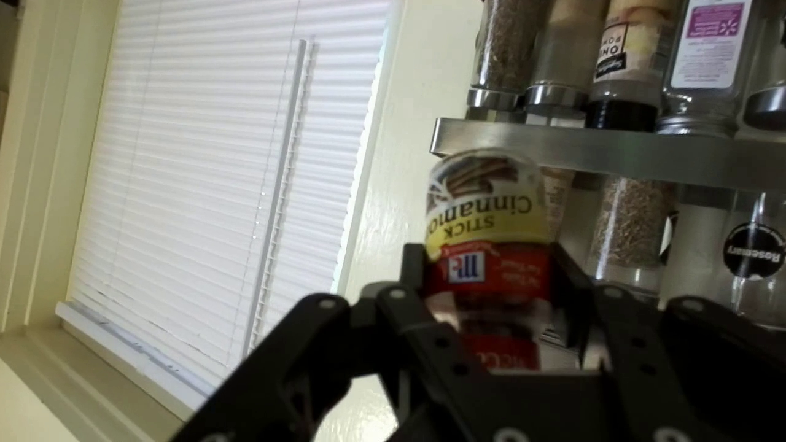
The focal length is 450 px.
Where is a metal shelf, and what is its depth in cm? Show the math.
Position in the image: (614, 153)
Endpoints: (607, 174), (611, 130)
Size in the image = sqrt((611 - 607)**2 + (174 - 130)**2) = 44 px
Actual size ~ 2.4 cm
Distance = focal length * actual size / size in the image = 450 * 2.4 / 44 = 24.5 cm
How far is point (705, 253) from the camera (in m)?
0.29
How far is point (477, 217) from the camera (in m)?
0.15
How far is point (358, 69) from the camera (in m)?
0.54
